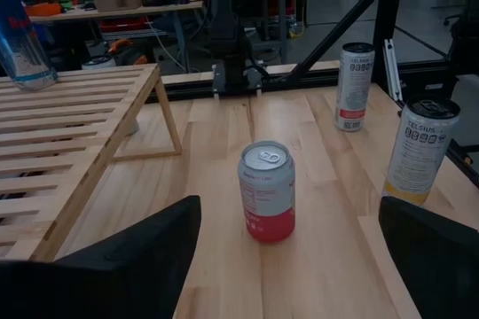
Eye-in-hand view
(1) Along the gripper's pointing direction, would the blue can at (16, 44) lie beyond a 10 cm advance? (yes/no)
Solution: Yes.
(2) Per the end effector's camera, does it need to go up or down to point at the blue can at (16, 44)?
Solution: Up.
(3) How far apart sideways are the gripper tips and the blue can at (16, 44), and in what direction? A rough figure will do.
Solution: Left by 33 cm.
